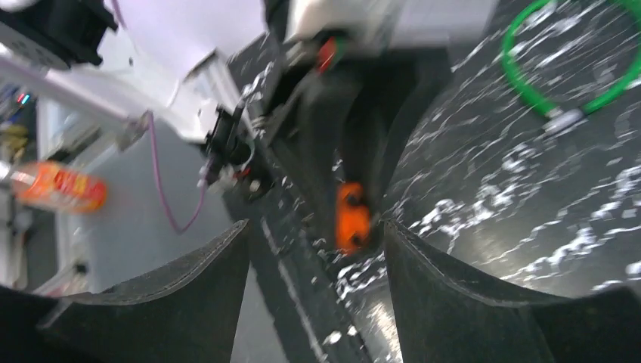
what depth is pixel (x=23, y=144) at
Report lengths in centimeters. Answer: Roughly 115.3 cm.
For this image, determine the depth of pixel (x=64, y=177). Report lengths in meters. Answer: That's 0.701 m.
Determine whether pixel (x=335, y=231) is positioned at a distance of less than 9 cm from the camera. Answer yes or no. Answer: No.
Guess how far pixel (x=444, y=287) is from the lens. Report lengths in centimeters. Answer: About 7.6 cm from the camera.
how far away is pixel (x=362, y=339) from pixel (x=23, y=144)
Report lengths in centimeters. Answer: roughly 135.8 cm
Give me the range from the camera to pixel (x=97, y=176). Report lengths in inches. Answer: Its depth is about 33.0 in.
